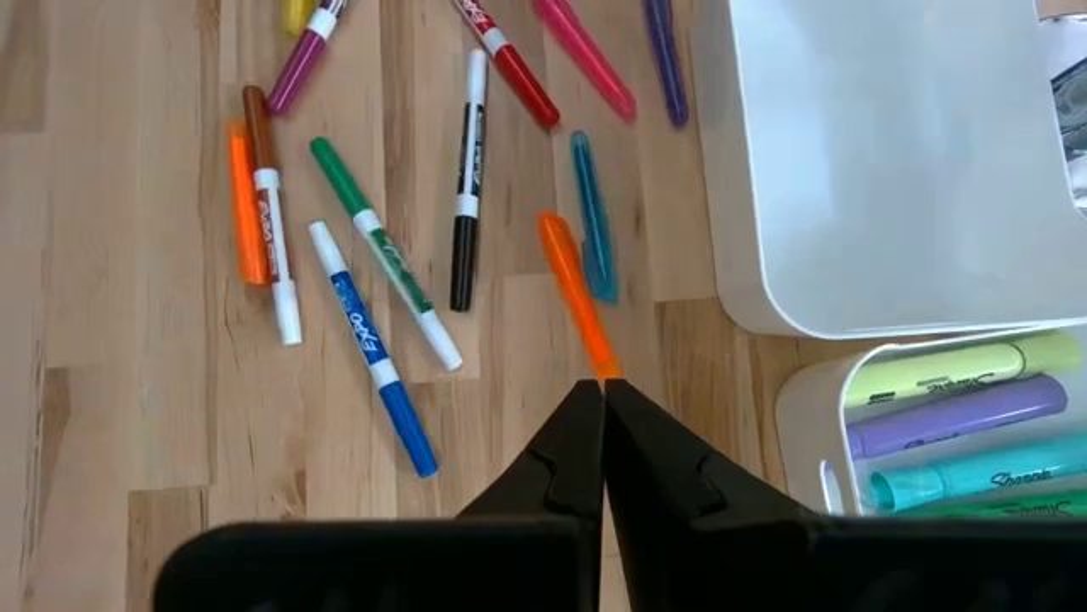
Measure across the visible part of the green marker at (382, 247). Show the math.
Real span ≈ 13.7 cm
Endpoints: (316, 140), (457, 368)
Span in pixels = sqrt((457 - 316)^2 + (368 - 140)^2) = 268 px
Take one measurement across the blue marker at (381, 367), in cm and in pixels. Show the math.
Real span ≈ 13.5 cm
Endpoints: (317, 223), (429, 474)
Span in pixels = sqrt((429 - 317)^2 + (474 - 223)^2) = 275 px
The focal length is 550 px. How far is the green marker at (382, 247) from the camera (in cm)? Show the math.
Depth = focal length * real span / span in pixels = 550 * 13.7 / 268 = 28.1 cm
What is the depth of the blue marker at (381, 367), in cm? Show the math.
Depth = focal length * real span / span in pixels = 550 * 13.5 / 275 = 27.0 cm
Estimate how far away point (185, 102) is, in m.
0.292
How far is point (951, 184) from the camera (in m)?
0.273
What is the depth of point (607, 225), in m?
0.275
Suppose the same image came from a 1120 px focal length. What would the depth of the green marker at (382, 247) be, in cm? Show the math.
Depth = focal length * real span / span in pixels = 1120 * 13.7 / 268 = 57.3 cm
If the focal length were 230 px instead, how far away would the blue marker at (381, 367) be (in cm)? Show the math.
Depth = focal length * real span / span in pixels = 230 * 13.5 / 275 = 11.3 cm
